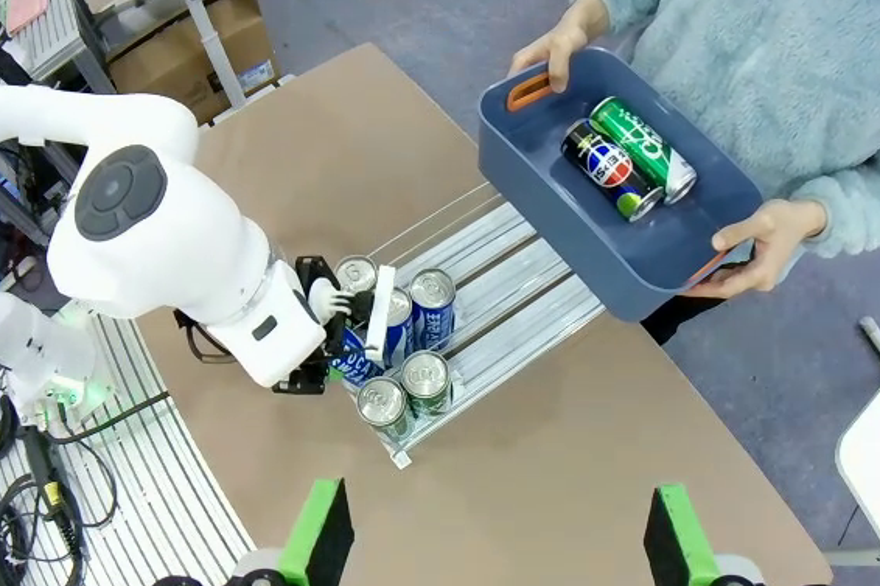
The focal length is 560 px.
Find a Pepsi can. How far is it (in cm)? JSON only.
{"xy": [433, 288], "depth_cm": 61.7}
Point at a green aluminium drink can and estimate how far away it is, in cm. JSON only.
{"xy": [661, 163], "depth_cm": 60.1}
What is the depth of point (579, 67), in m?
0.645
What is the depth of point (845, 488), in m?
1.616
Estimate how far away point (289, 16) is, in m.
2.117
